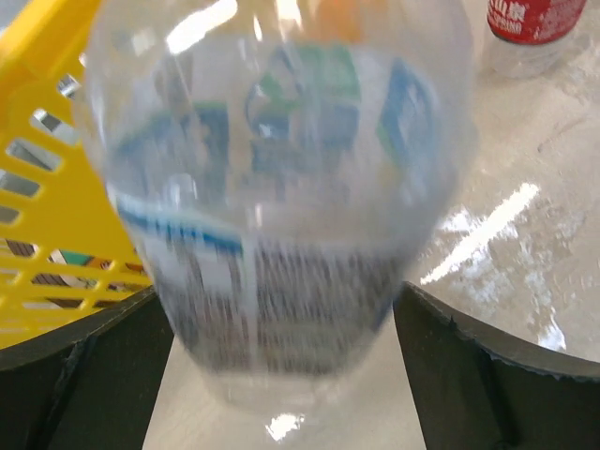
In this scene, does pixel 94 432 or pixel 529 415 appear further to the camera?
pixel 94 432

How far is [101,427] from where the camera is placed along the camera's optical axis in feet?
0.296

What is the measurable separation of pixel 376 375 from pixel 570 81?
28.3cm

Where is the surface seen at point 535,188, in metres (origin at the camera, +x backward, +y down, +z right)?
(-0.277, -0.030, 0.176)

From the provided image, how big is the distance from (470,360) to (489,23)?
11.38 inches

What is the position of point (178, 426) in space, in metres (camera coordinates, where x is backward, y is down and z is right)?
(-0.308, 0.168, -0.108)

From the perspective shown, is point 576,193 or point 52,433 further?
point 576,193

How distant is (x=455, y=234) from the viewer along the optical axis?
0.285m

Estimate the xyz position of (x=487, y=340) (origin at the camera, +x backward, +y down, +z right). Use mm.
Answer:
(-83, 26, 42)

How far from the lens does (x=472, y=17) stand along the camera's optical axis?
0.347 metres

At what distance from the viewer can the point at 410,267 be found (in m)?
0.288

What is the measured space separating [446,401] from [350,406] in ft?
0.634

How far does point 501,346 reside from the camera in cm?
7.9

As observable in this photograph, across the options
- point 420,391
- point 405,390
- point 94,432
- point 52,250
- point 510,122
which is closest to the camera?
point 94,432

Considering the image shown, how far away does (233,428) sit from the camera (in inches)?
11.49

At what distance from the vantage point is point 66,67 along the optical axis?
0.469ft

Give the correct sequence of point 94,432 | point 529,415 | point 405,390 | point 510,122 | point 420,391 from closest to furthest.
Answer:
point 529,415 < point 94,432 < point 420,391 < point 405,390 < point 510,122

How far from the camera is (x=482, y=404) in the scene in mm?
79

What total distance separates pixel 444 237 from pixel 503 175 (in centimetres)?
6.8

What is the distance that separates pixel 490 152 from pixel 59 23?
0.961 ft

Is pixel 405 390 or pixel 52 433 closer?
pixel 52 433

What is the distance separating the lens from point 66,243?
0.196 meters

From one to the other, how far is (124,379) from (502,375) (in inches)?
3.72
